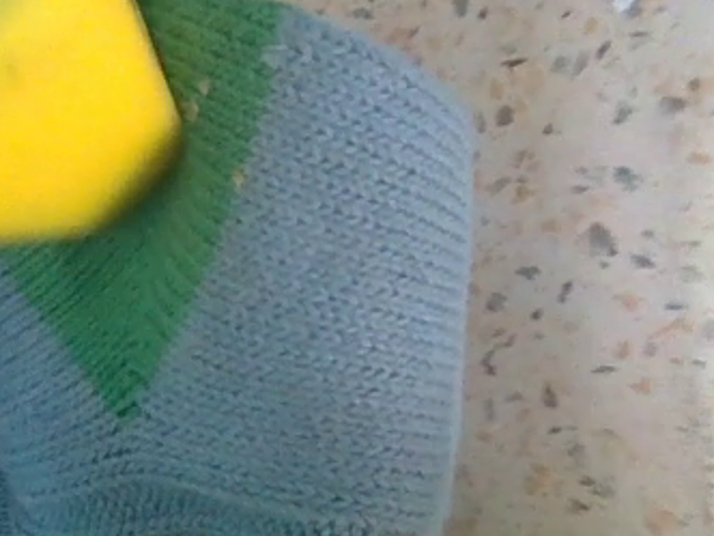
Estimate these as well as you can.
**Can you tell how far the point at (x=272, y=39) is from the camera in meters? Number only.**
0.074

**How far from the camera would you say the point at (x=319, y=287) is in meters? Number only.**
0.076

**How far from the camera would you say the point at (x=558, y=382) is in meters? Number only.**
0.108

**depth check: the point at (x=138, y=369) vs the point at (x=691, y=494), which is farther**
point at (x=691, y=494)

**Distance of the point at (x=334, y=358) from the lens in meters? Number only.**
0.076

